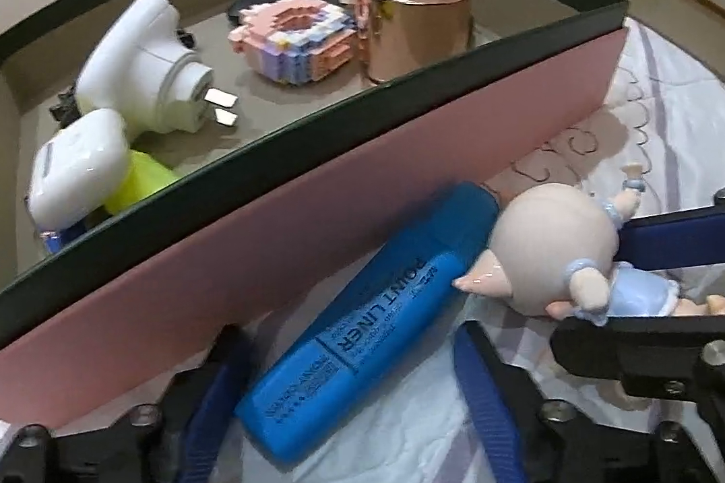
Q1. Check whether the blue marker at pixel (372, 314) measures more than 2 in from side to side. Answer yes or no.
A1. No.

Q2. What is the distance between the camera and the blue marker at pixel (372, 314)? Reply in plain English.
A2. The distance from the camera to the blue marker at pixel (372, 314) is 0.108 m.

